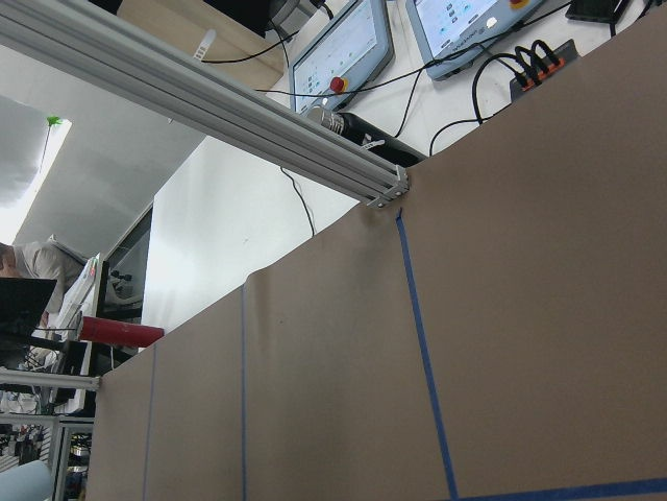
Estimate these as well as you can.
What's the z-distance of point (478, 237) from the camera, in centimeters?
Roughly 54.3 cm from the viewpoint.
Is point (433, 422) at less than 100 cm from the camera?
Yes
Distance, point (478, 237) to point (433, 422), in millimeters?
I get 211 mm.
